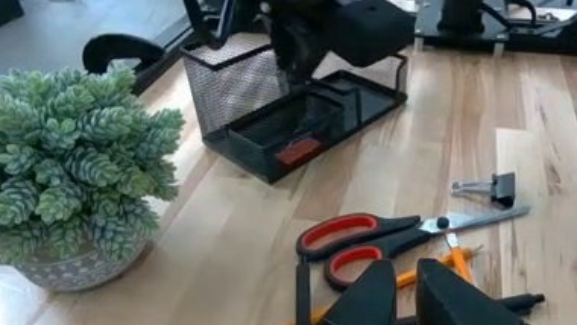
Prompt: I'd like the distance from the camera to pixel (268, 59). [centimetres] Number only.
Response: 48.9

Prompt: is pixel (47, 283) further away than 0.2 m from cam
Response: Yes

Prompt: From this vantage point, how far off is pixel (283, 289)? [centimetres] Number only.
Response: 34.7

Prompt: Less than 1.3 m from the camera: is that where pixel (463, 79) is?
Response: Yes

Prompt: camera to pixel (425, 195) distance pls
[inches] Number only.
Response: 16.3

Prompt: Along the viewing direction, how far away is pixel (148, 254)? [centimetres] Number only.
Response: 39.2

